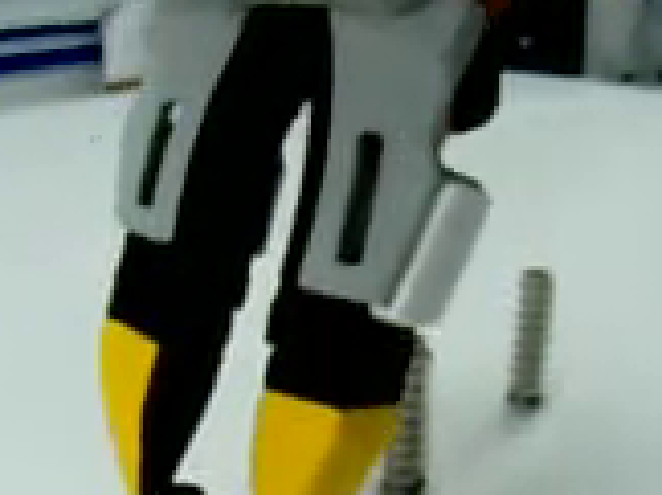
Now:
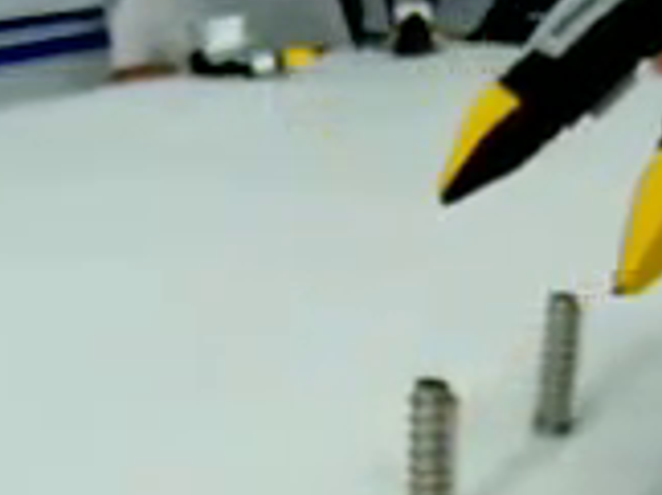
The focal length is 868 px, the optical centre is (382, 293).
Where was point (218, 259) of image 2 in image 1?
hidden
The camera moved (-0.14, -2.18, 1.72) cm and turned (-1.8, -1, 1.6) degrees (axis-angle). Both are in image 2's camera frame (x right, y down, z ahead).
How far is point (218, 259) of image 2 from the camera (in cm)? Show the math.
Match in image 1: hidden, so can't triangulate
Depth by eye ≈ 54.0 cm
